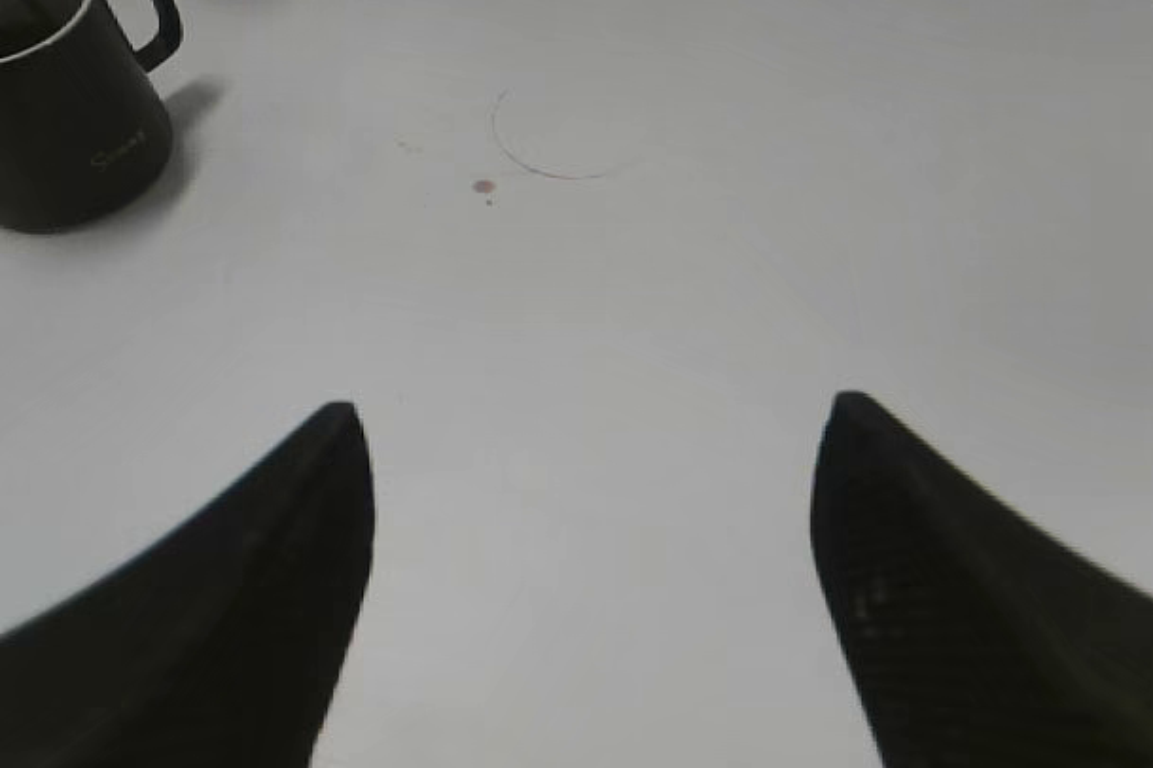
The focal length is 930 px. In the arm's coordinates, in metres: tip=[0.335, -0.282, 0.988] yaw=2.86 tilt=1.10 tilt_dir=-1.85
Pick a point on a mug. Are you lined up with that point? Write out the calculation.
Mug: pixel (76, 95)
Where the gripper would land if lowered vertically: below the image
Error right in the image ≈ -0.202 m
Error up in the image ≈ 0.236 m
Image right, in the arm's axes = (cos(yaw), sin(yaw)) = (cos(2.86), sin(2.86)) = (-0.961, 0.278)
Image up, in the arm's axes = (-sin(yaw), cos(yaw)) = (-0.278, -0.961)
Move = error right · image right + error up · image up = -0.202 · (-0.961, 0.278) + 0.236 · (-0.278, -0.961) = (0.129, -0.283) m
Goal = tip + move = (0.335, -0.282) + (0.129, -0.283) = (0.464, -0.565) m
Length of the move = √(0.129² + (-0.283)²) = 0.311 m
Lined up (within 0.02 m)? 0.311 ≥ 0.02, so no
